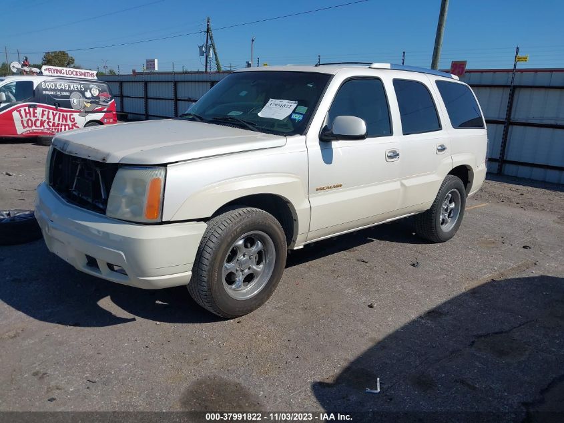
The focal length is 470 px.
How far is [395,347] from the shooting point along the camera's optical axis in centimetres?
341

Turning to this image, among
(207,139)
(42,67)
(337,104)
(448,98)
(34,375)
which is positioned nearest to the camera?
(34,375)

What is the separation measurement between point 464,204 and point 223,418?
4499 millimetres

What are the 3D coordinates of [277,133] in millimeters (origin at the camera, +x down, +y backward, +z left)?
(-640, -3855, 39)

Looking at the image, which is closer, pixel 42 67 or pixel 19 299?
pixel 19 299

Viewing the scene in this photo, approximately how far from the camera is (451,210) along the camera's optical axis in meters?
5.95

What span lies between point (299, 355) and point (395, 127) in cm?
253

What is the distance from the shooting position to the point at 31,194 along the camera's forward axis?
7449 millimetres

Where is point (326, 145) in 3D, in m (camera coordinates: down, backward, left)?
(-0.56, -3.94, -0.37)

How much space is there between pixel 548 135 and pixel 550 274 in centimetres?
785

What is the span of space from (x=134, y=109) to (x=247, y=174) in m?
23.7

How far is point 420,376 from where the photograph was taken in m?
3.07

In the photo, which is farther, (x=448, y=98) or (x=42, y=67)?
(x=42, y=67)

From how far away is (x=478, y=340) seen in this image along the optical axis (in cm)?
357

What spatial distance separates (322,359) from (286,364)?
0.85 ft

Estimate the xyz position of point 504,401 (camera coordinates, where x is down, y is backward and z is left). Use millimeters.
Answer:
(1165, -2857, -1365)

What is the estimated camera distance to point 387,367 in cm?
315

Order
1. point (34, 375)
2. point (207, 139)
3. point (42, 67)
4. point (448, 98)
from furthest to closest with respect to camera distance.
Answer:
point (42, 67) > point (448, 98) > point (207, 139) > point (34, 375)

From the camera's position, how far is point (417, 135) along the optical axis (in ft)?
16.1

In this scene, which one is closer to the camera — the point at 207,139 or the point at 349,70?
the point at 207,139

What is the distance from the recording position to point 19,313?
3.60 meters

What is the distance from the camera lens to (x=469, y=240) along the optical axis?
20.0 ft

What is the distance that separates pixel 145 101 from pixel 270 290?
72.6ft
